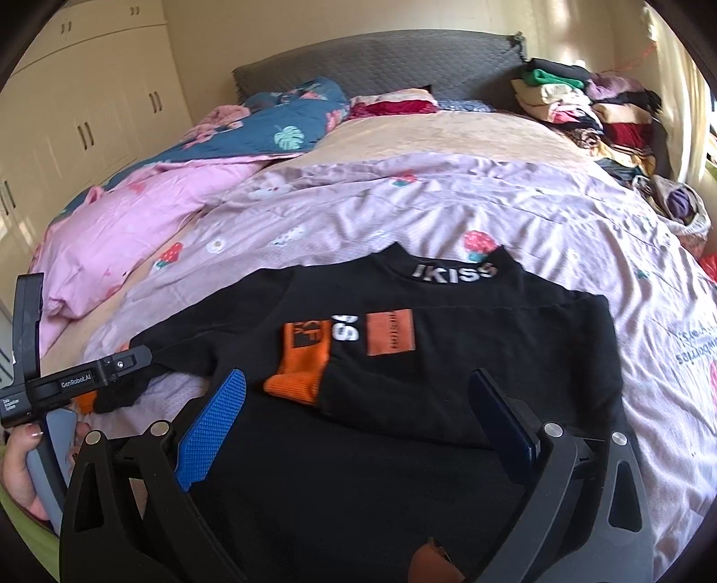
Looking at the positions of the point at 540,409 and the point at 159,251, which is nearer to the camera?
the point at 540,409

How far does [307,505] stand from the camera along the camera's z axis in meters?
0.147

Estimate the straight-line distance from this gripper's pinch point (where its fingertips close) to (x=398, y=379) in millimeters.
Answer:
96

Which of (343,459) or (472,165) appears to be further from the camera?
(472,165)

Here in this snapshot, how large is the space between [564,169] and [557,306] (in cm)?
46.4

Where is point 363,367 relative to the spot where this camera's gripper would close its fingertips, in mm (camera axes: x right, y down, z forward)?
(5, 27, 104)

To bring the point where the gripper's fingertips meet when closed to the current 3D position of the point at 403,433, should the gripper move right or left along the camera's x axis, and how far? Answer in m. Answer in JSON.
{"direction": "right", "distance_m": 0.032}

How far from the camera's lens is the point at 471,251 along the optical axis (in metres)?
0.330

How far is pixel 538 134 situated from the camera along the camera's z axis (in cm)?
82.8

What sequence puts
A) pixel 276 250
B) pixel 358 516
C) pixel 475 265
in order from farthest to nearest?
1. pixel 276 250
2. pixel 475 265
3. pixel 358 516

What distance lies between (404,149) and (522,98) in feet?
4.072

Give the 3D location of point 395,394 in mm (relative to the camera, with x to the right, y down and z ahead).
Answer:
(29, 75, 195)

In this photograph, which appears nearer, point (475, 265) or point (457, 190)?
point (475, 265)

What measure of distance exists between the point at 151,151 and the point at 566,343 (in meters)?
2.785

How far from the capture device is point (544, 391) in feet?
0.586

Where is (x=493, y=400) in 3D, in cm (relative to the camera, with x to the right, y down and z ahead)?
(4.8, 3.7, 8.3)

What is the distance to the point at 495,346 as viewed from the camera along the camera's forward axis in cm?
21.8

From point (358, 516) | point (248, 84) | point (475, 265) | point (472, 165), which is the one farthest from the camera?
point (248, 84)

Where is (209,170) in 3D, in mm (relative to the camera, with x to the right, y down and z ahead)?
(-433, -365, 671)

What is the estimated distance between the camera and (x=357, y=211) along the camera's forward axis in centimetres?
44.0

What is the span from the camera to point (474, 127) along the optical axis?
0.926 m

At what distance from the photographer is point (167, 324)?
318 mm

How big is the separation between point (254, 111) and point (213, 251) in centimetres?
98.9

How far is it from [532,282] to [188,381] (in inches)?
15.46

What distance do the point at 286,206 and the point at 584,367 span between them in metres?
0.529

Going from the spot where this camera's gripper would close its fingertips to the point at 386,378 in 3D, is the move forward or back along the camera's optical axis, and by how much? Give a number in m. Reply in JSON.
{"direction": "forward", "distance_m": 0.086}

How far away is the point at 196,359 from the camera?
240mm
